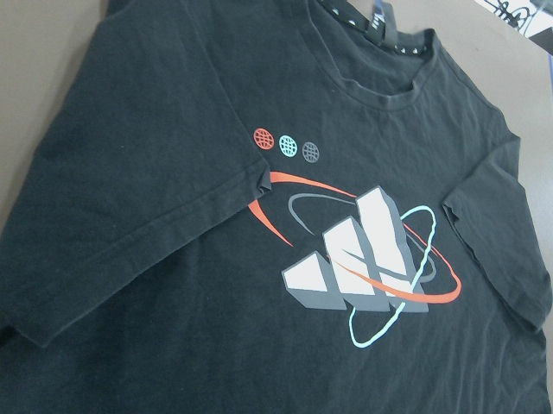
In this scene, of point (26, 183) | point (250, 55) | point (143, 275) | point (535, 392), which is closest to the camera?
point (26, 183)

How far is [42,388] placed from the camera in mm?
207

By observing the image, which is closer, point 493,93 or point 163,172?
point 163,172

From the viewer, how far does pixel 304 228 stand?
320mm

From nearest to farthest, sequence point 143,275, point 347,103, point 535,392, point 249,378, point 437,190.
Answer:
point 143,275 → point 249,378 → point 347,103 → point 437,190 → point 535,392

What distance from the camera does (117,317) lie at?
23.4 centimetres

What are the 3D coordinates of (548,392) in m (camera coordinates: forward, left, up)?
(0.479, -0.326, -0.221)

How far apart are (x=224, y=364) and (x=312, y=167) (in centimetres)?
16.7

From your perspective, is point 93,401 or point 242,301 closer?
point 93,401

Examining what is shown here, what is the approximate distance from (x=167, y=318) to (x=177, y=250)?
43 millimetres

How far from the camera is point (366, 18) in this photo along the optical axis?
0.413 meters

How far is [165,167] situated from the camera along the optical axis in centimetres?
25.9

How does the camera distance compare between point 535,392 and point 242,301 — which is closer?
point 242,301

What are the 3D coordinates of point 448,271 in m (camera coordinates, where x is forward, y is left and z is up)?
(0.409, -0.175, -0.063)

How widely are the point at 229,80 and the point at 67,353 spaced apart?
8.37 inches

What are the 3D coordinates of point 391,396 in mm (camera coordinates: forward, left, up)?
(337, -97, -157)

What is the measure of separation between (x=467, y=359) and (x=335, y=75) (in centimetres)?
30.4

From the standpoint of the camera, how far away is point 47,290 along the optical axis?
0.663 feet

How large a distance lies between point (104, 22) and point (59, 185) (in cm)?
10.9

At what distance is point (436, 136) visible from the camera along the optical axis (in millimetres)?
440

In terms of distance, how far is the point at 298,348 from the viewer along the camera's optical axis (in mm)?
296

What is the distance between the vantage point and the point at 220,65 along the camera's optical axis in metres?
0.305

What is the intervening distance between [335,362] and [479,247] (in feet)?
0.743
